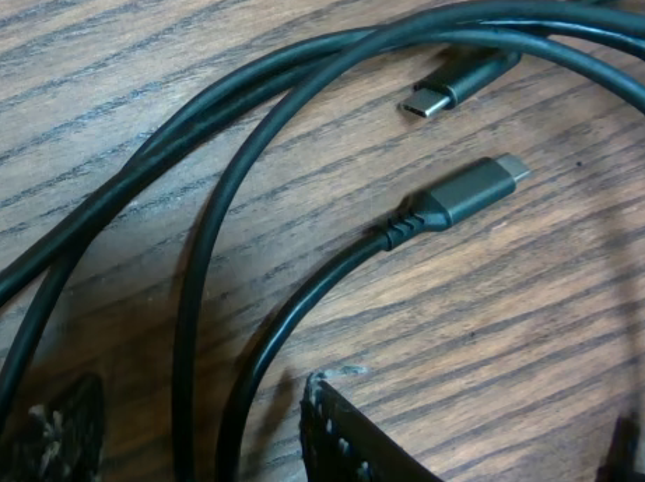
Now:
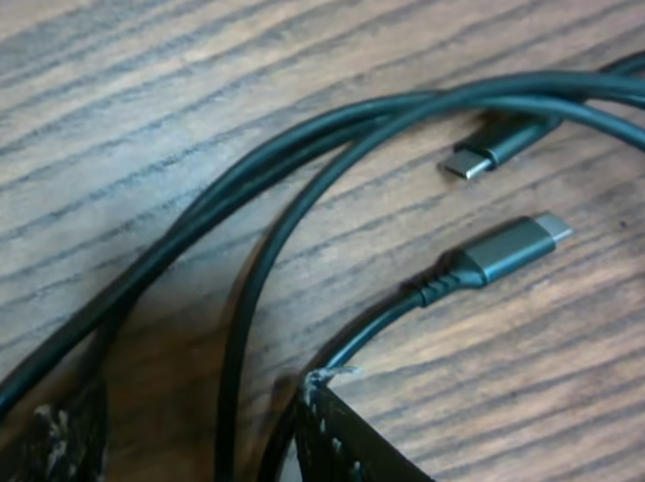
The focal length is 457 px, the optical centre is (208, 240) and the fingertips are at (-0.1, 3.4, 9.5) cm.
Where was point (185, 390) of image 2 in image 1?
[141, 339]
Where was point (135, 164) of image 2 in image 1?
[80, 105]
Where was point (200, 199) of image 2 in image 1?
[151, 140]
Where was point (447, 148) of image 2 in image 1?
[406, 88]
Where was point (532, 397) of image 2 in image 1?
[490, 337]
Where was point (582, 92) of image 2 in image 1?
[544, 24]
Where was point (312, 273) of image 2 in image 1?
[271, 217]
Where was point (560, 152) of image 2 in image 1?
[518, 93]
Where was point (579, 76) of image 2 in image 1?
[545, 3]
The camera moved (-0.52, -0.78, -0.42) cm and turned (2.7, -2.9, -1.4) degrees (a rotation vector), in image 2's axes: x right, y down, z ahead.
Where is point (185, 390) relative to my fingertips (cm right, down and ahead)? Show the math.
In image 1: (141, 339)
Lens distortion: small
With the camera's turn undone = (141, 339) rotated by (-2.7, 2.9, 1.4) degrees = (161, 360)
Parallax in y = 360 - 390 = -30 px
Pixels from centre = 360 - 240 = 120 px
Depth = (focal length * move down - pixels from centre * move ahead) / parallax = (457 * (-0.78) - 120 * (-0.42)) / (-30) = (-356.46 - (-50.4)) / (-30) = -306.06 / (-30) = 10.2 cm
Right of the camera = (x - centre x) * depth / focal length = (185 - 208) * 10.2 / 457 = -0.5 cm
Down from the camera = (y - centre y) * depth / focal length = (390 - 240) * 10.2 / 457 = 3.3 cm
From the fingertips = (right, down, depth) - fingertips = (-0.5, 3.3, 10.2) - (-0.1, 3.4, 9.5) = (-0.4, -0.1, 0.7) cm
Between the fingers? maybe
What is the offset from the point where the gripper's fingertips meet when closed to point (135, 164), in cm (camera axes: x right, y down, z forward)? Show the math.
In image 1: (80, 105)
Lens distortion: small
With the camera's turn undone = (80, 105) rotated by (-2.7, 2.9, 1.4) degrees = (109, 127)
Parallax in y = 127 - 164 = -37 px
Pixels from centre = 127 - 240 = -113 px
Depth = (focal length * move down - pixels from centre * move ahead) / parallax = (457 * (-0.78) - (-113) * (-0.42)) / (-37) = (-356.46 - 47.46) / (-37) = -403.92 / (-37) = 10.9 cm
Right of the camera = (x - centre x) * depth / focal length = (135 - 208) * 10.9 / 457 = -1.7 cm
Down from the camera = (y - centre y) * depth / focal length = (164 - 240) * 10.9 / 457 = -1.8 cm
From the fingertips = (right, down, depth) - fingertips = (-1.7, -1.8, 10.9) - (-0.1, 3.4, 9.5) = (-1.6, -5.2, 1.4) cm
Between the fingers? no
